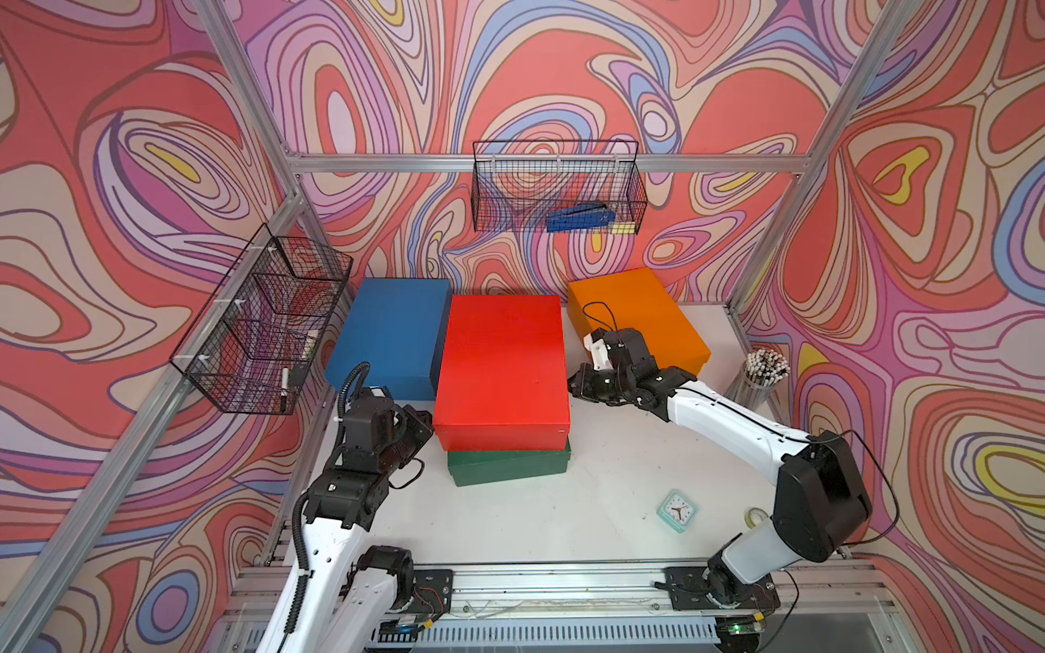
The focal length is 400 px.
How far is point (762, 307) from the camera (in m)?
1.14
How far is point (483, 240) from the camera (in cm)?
110.4
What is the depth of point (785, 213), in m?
1.00
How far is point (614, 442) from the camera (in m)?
0.95
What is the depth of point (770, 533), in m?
0.52
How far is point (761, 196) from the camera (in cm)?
99.7
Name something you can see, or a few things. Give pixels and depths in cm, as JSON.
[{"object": "metal cup of pencils", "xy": [763, 368], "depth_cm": 85.5}, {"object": "small teal alarm clock", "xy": [675, 510], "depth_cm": 82.5}, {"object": "yellow item in back basket", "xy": [618, 227], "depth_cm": 85.6}, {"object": "aluminium horizontal back bar", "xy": [778, 164], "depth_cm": 91.7}, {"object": "blue stapler in basket", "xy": [598, 213], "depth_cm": 87.2}]
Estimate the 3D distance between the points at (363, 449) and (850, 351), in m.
0.94
